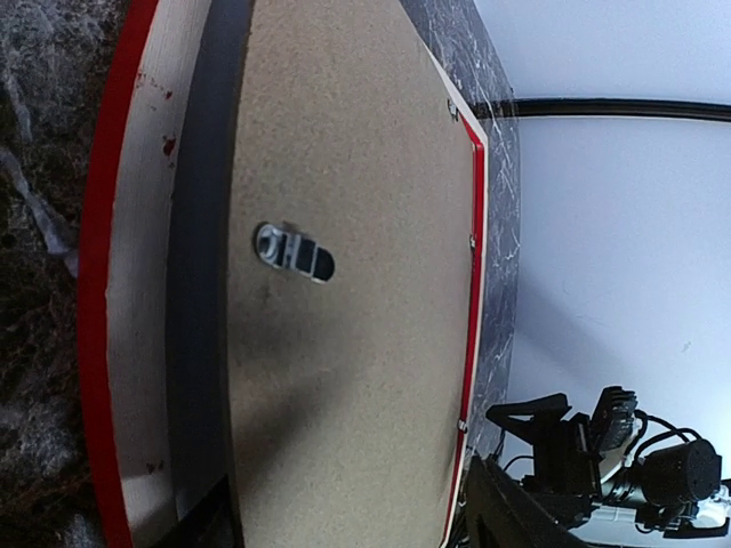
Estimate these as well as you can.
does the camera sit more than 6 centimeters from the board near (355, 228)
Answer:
yes
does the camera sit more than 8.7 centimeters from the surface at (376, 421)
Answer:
yes
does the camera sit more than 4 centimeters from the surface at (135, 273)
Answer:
yes
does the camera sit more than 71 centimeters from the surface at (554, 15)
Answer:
no
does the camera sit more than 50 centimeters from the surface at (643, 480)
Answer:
no
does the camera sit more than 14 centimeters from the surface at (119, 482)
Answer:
no
